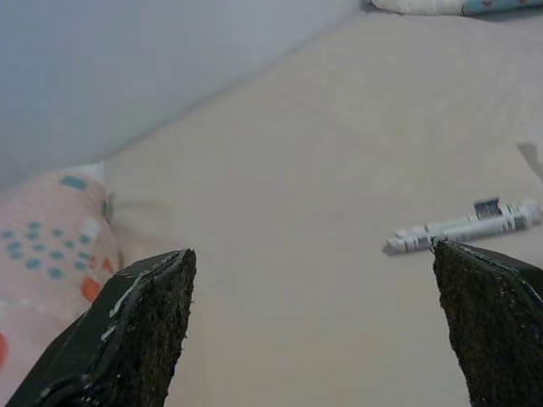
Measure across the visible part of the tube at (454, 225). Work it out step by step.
True size ~ 15.2 cm
Opposite edges: (384, 243), (538, 206)
Size in the image = sqrt((538 - 384)**2 + (243 - 206)**2) = 158 px
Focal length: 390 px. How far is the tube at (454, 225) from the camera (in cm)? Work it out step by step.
Depth = focal length * true size / size in the image = 390 * 15.2 / 158 = 37.5 cm
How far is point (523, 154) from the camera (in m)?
0.442
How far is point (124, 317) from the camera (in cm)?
6.7
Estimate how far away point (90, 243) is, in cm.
48.4
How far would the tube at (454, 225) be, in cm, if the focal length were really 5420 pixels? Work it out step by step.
Depth = focal length * true size / size in the image = 5420 * 15.2 / 158 = 521.4 cm
